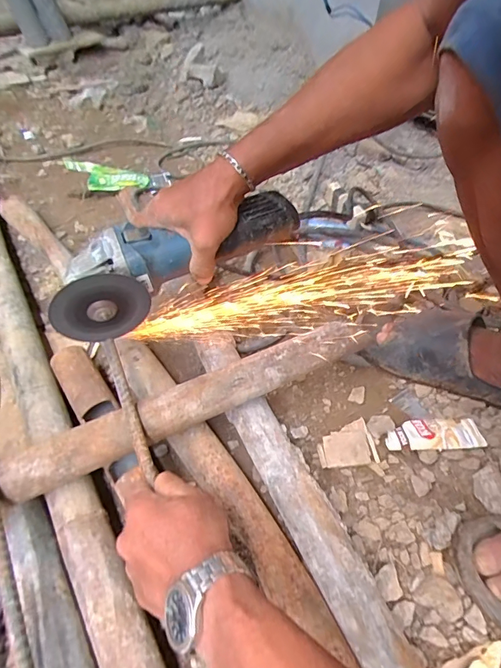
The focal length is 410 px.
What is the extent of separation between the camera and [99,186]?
0.84m

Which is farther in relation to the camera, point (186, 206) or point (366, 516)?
point (366, 516)

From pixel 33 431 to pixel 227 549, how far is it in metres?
0.28

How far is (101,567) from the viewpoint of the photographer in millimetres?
376

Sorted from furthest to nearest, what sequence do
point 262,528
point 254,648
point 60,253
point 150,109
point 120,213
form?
point 150,109, point 120,213, point 60,253, point 262,528, point 254,648

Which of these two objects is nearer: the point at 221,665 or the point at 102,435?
the point at 221,665

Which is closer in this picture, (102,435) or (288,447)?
(102,435)

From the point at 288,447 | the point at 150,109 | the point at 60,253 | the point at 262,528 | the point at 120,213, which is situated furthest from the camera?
the point at 150,109

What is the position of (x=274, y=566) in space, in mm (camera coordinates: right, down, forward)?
(23, 217, 382)

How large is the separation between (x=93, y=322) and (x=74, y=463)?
0.459ft

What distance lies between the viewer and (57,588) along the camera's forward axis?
0.38 meters

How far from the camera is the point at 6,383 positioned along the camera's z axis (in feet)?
1.80

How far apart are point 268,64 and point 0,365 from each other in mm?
1156

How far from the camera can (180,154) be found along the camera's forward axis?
0.96 m

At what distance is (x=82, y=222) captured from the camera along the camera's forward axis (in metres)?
0.77

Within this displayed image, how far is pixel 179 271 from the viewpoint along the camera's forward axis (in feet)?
1.49

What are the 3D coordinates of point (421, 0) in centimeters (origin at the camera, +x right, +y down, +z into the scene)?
(13.3, -26.1, 32.1)

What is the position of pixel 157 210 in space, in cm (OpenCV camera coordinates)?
(-9.8, -13.0, 43.0)

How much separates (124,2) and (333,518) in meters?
1.99

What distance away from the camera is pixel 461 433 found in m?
0.52

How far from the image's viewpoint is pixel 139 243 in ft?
1.39

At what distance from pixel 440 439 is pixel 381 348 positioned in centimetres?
13.2

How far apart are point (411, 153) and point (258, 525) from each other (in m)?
0.86
